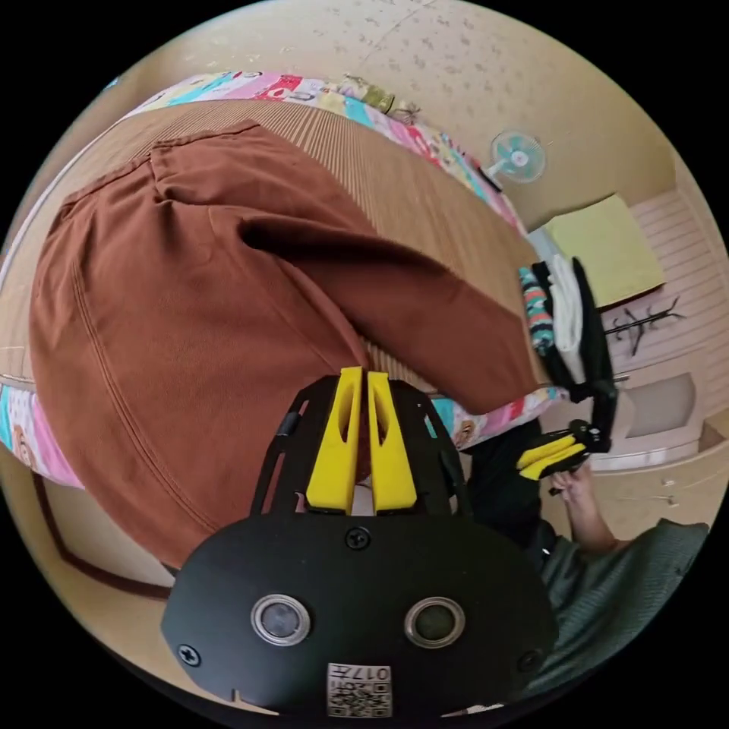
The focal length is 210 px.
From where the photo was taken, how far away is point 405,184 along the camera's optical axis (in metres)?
0.435

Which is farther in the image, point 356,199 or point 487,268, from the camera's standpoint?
point 487,268

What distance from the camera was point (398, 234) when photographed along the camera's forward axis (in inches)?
14.50

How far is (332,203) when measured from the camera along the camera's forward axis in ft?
0.955

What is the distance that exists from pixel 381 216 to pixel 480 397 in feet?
1.272

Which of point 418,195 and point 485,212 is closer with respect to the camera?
point 418,195

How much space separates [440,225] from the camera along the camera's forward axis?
460mm

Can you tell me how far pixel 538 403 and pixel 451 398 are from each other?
0.462 meters

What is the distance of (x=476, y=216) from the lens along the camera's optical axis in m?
0.615

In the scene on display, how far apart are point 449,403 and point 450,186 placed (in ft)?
2.680

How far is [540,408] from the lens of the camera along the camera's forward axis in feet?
1.841

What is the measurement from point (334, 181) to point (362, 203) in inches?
2.74

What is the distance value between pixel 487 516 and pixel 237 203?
80.0 centimetres

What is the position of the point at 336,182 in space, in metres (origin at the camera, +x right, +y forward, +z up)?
(-0.060, 0.308, 0.358)

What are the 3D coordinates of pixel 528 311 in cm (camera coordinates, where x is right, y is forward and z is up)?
(58.0, 62.9, 21.8)

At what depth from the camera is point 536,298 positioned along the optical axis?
0.598 metres

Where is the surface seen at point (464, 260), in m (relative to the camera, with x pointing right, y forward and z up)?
(0.247, 0.472, 0.286)

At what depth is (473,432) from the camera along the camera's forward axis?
362 mm

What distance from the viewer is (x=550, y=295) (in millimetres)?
575

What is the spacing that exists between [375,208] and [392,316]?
26.3 cm
